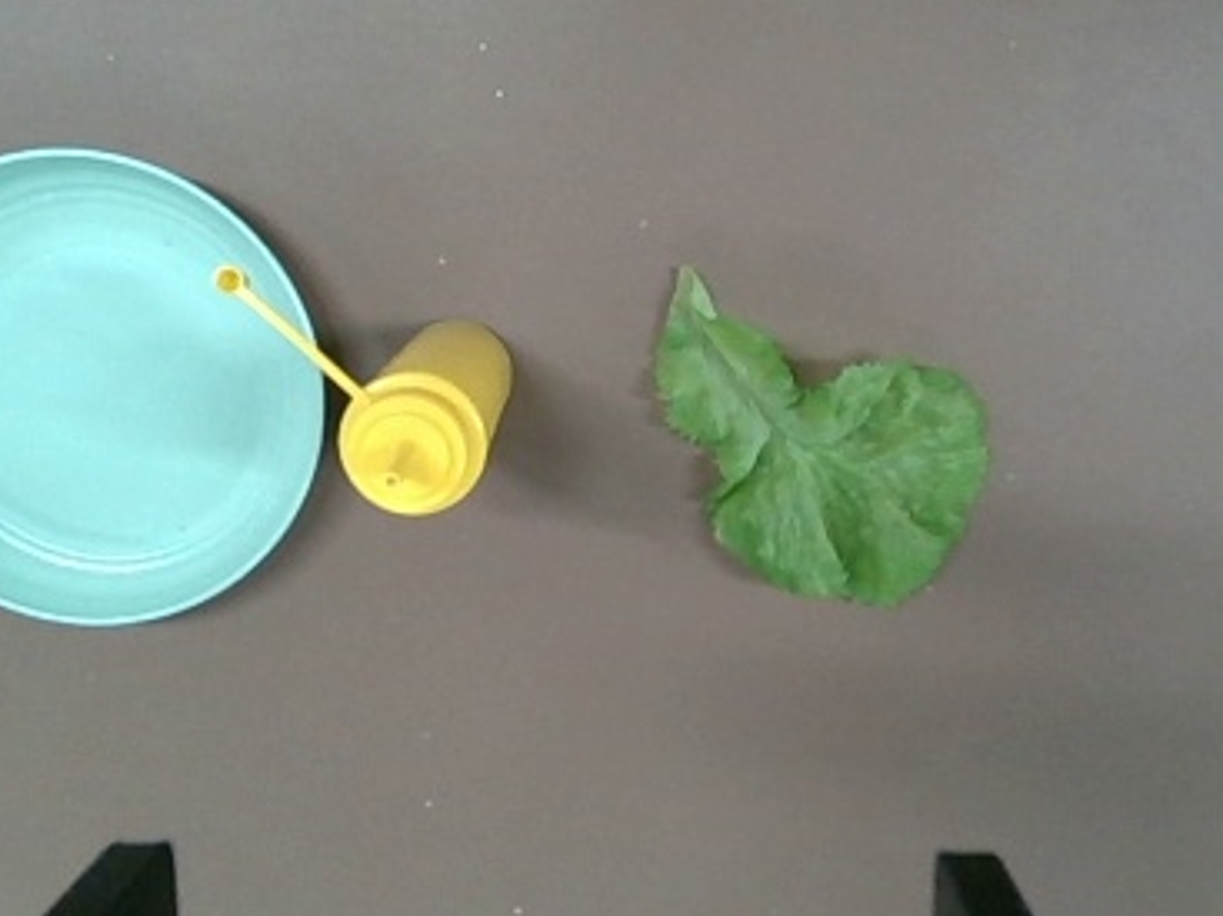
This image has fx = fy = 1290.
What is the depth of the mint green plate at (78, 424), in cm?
54.1
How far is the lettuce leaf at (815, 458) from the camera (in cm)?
56.4
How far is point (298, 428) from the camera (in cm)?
54.2
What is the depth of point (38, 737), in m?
0.582
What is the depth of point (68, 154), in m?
0.510
